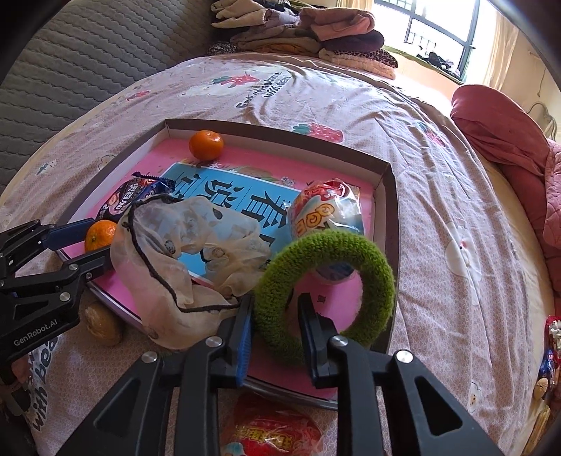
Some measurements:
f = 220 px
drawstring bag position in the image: [189, 259]
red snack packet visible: Yes
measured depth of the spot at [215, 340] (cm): 7.7
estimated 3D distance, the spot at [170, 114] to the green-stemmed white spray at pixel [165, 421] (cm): No green-stemmed white spray in this image
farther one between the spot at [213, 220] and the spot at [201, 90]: spot at [201, 90]
